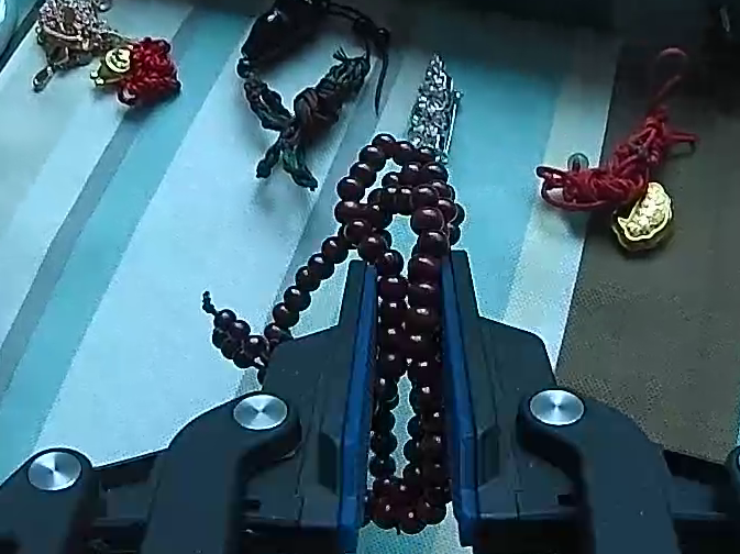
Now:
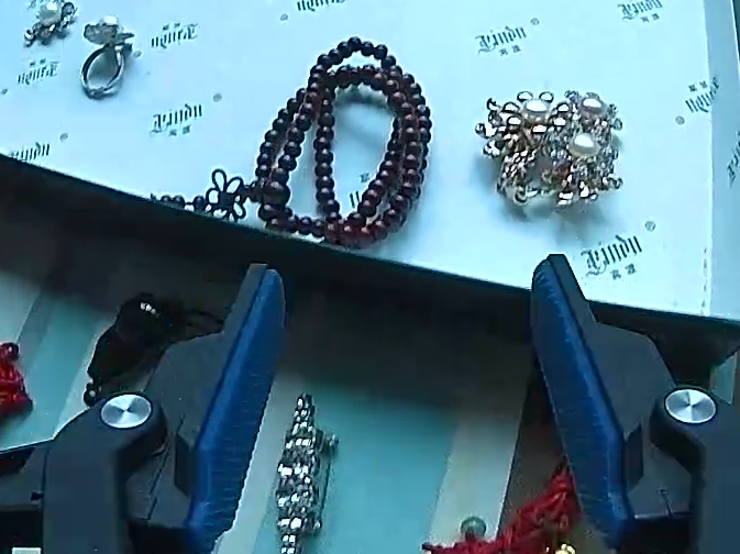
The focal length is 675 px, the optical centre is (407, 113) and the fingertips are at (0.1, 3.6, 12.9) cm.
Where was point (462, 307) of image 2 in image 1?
[559, 6]
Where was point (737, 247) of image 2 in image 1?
out of view
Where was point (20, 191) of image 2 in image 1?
out of view
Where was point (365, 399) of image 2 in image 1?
[482, 68]
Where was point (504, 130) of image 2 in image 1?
out of view
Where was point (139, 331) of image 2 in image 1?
[293, 12]
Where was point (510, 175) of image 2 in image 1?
out of view
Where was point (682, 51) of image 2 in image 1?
out of view
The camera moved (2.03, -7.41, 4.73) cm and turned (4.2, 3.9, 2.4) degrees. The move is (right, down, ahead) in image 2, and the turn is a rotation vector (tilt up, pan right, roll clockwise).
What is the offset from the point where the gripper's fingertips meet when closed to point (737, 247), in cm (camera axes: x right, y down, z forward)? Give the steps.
In image 1: out of view, so can't triangulate
Estimated depth ~ 16.6 cm
Right of the camera ~ 9.0 cm
Down from the camera ~ 3.7 cm
Offset = (right, down, depth) - fingertips = (9.0, 3.7, 16.6) - (0.1, 3.6, 12.9) = (8.9, 0.1, 3.7) cm
If I closed now, would that point be between the fingertips? no
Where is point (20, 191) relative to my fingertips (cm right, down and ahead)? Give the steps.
In image 1: out of view, so can't triangulate
Estimated depth ~ 19.5 cm
Right of the camera ~ -12.8 cm
Down from the camera ~ 2.6 cm
Offset = (right, down, depth) - fingertips = (-12.8, 2.6, 19.5) - (0.1, 3.6, 12.9) = (-12.9, -1.0, 6.6) cm
If I closed now, would that point be between the fingertips? no
